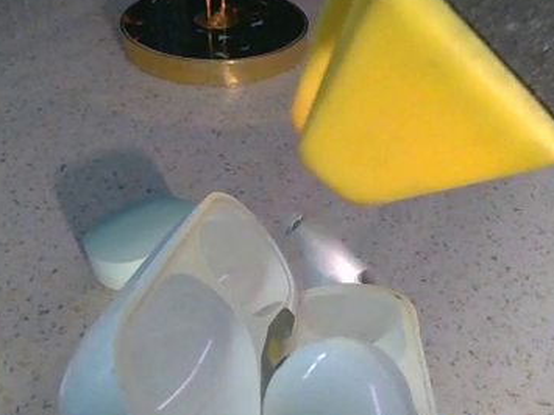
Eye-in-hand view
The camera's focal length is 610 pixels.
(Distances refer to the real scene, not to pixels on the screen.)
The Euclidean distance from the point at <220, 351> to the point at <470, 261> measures 11.4 in.
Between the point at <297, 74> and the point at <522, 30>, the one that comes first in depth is the point at <522, 30>.
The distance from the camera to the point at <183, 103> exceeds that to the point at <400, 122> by 14.8 in.
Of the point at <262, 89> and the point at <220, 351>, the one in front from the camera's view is the point at <220, 351>.
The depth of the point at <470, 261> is 13.1 in.
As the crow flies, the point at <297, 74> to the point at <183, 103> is 3.8 in.
